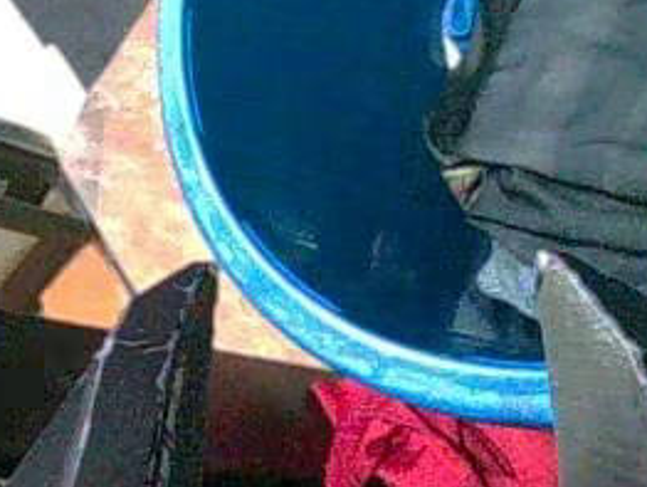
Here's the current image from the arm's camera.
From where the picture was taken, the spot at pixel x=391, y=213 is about 38.8 cm away.
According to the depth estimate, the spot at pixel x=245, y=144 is 34.6 cm from the camera.
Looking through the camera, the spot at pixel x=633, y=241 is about 33.2 cm away.
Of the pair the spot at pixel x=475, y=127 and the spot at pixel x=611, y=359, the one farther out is the spot at pixel x=475, y=127.
